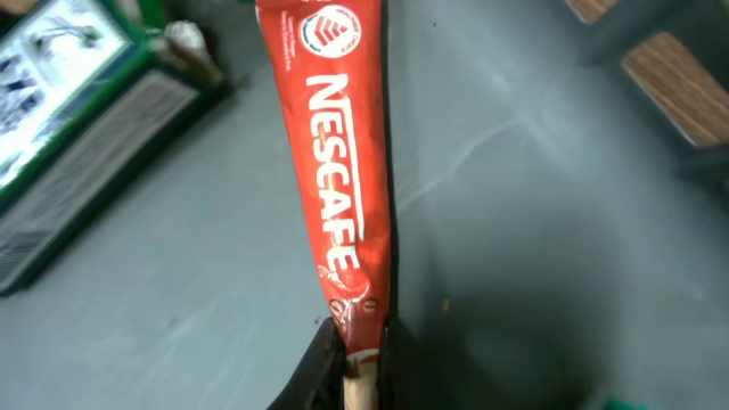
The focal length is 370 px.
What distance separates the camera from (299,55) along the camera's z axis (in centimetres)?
8.0

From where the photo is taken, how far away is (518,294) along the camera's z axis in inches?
3.64

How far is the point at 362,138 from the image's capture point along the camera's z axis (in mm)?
82

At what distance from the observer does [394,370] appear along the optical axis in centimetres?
6.7

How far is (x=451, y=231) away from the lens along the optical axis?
0.309 ft

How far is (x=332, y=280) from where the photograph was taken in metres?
0.08

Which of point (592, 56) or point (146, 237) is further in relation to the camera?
point (146, 237)

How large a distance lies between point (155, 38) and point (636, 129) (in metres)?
0.11

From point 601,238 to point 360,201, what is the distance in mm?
60

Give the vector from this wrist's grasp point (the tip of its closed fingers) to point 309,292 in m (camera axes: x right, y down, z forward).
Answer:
(-0.014, -0.010, 0.005)

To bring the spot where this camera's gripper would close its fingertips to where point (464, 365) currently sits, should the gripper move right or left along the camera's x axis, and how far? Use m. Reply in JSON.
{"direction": "right", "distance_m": 0.026}

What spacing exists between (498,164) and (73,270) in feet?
0.42

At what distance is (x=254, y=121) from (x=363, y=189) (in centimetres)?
4.2

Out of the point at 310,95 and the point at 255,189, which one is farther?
the point at 255,189

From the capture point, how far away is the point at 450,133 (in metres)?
0.09

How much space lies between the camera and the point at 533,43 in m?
0.09

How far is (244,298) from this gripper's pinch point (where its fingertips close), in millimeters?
35

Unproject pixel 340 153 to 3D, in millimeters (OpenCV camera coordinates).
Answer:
(-6, -12, 81)

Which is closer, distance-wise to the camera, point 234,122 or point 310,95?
point 310,95

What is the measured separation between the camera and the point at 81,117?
0.08m

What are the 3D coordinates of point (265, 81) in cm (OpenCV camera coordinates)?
(-2.8, -3.5, 10.3)

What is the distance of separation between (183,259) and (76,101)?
4.7 cm

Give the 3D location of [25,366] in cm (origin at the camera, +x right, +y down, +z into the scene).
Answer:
(-10.3, 4.9, 11.1)

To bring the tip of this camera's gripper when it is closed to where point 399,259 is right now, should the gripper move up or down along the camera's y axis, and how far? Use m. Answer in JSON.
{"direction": "up", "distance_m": 0.020}

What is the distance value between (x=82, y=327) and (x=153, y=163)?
54mm
